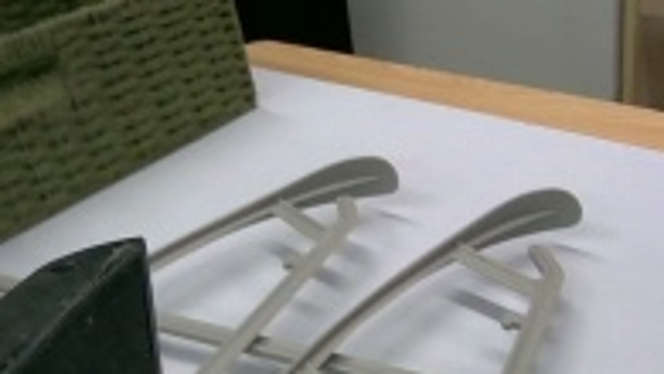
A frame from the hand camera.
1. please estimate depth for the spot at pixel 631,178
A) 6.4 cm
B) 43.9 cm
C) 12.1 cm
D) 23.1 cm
B
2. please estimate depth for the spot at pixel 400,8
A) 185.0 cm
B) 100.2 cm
A
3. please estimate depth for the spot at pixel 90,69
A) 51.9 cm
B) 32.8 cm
A
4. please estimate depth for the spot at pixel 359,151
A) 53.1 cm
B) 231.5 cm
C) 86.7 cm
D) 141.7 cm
A
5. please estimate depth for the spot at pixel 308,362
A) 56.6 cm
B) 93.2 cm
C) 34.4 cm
C
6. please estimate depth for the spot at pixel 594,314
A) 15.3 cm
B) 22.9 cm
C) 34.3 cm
C
